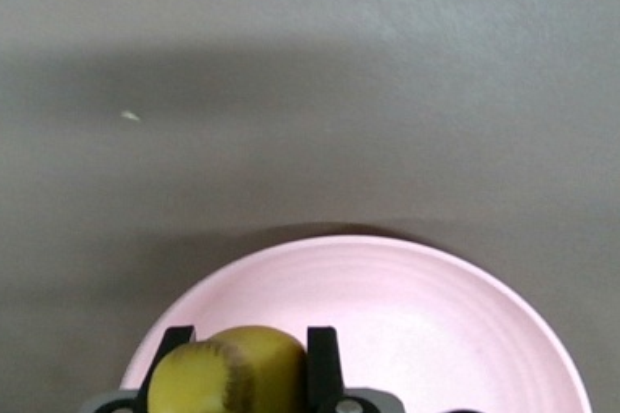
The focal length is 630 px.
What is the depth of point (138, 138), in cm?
26.9
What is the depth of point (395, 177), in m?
0.27
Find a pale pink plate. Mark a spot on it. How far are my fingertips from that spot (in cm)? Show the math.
Where the fingertips would meet: at (250, 362), depth ≈ 16.4 cm
Pale pink plate: at (437, 334), depth ≈ 26.0 cm
Ahead = object depth − fingertip depth = 26.0 − 16.4 = 9.6 cm
Right of the fingertips ≈ 7.1 cm
Down from the fingertips ≈ 2.4 cm
Distance = √(ahead² + right² + down²) = √(9.6² + 7.1² + 2.4²) = 12.2 cm
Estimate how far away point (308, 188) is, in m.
0.27
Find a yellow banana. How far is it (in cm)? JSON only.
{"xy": [229, 391], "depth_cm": 12.1}
